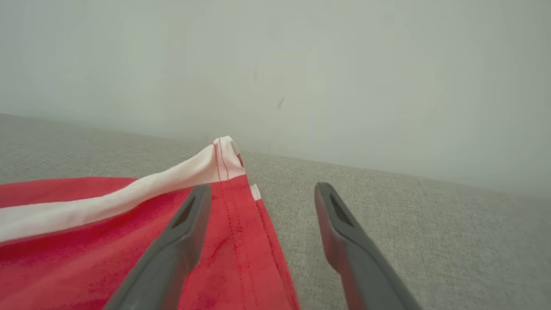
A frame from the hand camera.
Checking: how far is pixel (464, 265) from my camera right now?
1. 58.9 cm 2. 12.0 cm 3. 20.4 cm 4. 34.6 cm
2

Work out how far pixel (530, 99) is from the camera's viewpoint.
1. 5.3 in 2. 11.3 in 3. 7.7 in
2

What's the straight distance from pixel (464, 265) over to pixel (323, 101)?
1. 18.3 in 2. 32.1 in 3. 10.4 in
3

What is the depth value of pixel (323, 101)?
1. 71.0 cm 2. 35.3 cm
2

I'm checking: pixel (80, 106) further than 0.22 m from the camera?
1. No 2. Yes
2

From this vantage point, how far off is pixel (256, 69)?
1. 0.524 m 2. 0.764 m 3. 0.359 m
3

